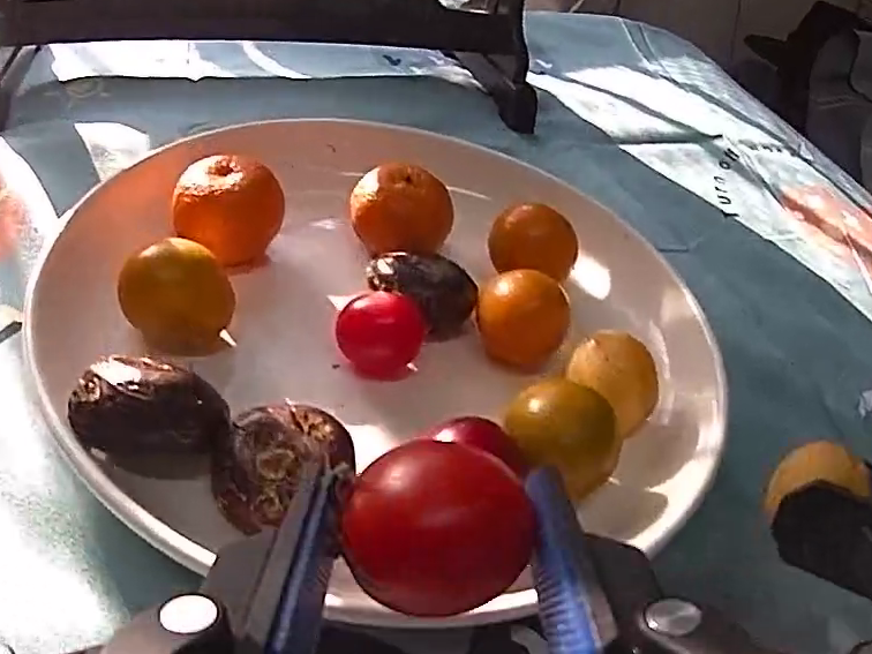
Input: Which way, left or right, is the wrong direction to pan the camera to centre the white plate at column 284, row 358?
Output: right
Input: Pulling the white plate at column 284, row 358 to centre it in the picture: is the leading edge its right or left side?
Output: right
